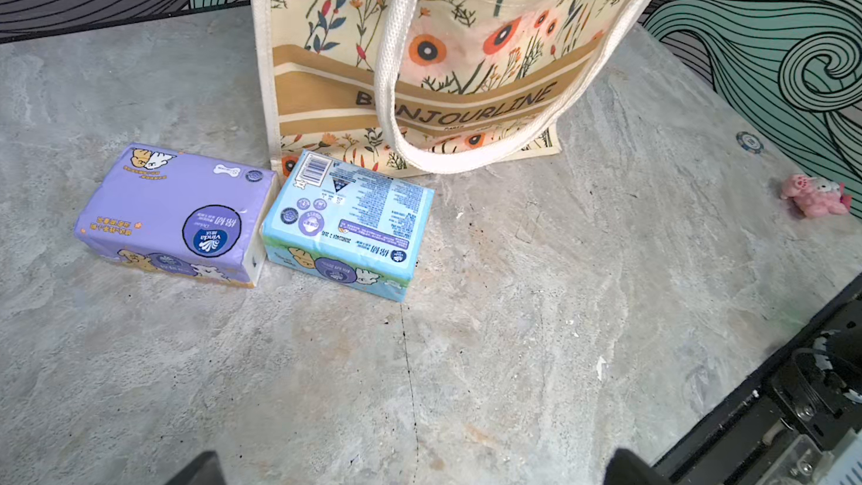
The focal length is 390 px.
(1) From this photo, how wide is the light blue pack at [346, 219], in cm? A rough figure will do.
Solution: 14 centimetres
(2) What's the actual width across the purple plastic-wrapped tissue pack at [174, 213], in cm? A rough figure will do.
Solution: 14 centimetres
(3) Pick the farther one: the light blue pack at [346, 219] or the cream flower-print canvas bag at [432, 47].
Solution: the light blue pack
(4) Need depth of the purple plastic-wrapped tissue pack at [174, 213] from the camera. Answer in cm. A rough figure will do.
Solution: 34 centimetres
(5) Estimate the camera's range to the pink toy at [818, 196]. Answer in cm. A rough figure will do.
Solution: 52 centimetres
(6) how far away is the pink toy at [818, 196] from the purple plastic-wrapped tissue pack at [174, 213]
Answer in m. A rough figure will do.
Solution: 0.76 metres
